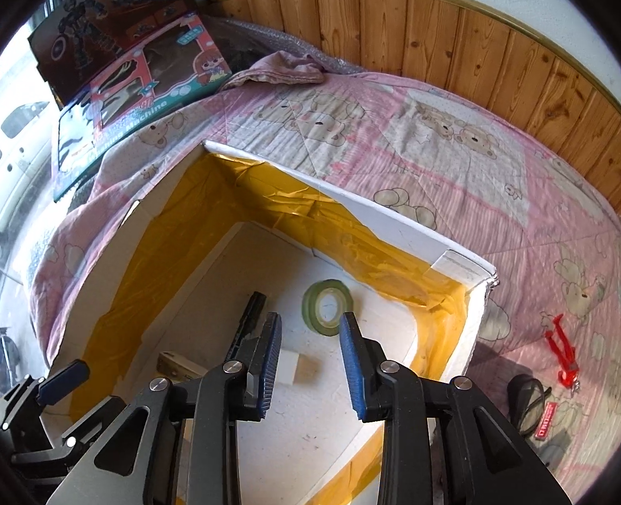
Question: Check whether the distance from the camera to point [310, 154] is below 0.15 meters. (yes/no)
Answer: no

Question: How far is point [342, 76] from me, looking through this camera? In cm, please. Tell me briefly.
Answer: Along the camera's viewing axis, point [342, 76] is 42.6 centimeters out.

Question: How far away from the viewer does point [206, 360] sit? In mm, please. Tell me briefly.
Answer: Point [206, 360] appears at a camera distance of 212 millimeters.

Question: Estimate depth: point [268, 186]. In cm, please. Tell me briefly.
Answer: Looking through the camera, point [268, 186] is about 17.5 centimeters away.

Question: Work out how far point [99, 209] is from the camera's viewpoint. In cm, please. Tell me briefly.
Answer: In camera coordinates, point [99, 209] has a depth of 30.2 centimeters.

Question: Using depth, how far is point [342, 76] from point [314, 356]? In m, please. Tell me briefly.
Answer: Between point [342, 76] and point [314, 356], the distance is 0.520 meters.

